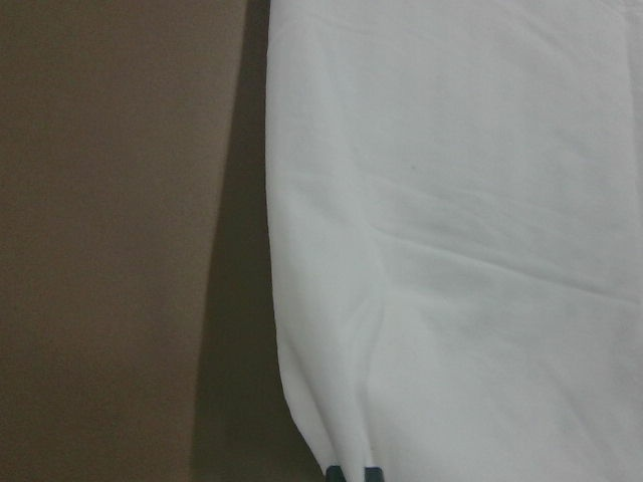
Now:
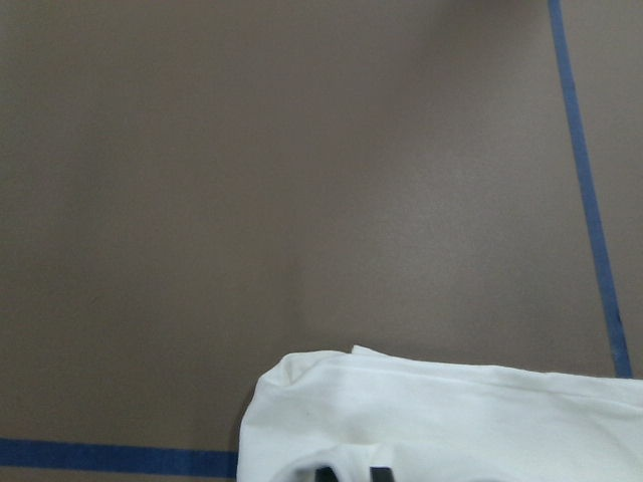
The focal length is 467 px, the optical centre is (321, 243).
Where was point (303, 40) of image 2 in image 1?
out of view
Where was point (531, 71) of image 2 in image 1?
out of view
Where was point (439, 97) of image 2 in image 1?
out of view
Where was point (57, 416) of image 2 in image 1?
out of view
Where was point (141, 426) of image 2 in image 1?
out of view
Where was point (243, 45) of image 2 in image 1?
out of view
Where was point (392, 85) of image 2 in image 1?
out of view
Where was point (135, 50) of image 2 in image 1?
out of view
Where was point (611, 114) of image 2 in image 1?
out of view
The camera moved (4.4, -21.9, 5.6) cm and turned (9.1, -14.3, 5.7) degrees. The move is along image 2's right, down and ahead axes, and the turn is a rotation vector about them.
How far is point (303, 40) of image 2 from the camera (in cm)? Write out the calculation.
Match in image 1: out of view, so can't triangulate
Estimated depth ≈ 29.4 cm
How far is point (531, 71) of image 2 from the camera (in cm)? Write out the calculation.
Match in image 1: out of view, so can't triangulate
Estimated depth ≈ 31.4 cm
